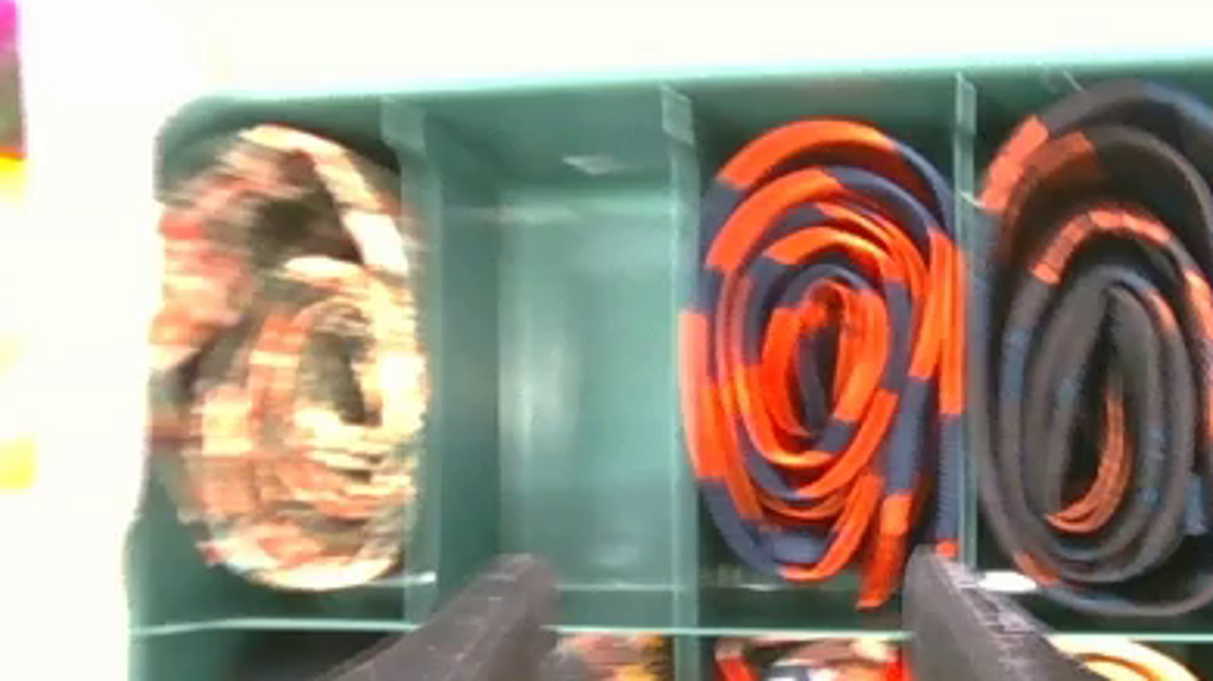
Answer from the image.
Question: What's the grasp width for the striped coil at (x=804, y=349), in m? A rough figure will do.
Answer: 0.06

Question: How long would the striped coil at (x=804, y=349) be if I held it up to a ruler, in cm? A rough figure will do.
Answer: 10

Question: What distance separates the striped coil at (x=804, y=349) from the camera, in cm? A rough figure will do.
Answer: 28

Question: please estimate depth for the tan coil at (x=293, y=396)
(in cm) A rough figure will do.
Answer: 29

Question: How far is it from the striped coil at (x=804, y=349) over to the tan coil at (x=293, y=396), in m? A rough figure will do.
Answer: 0.12

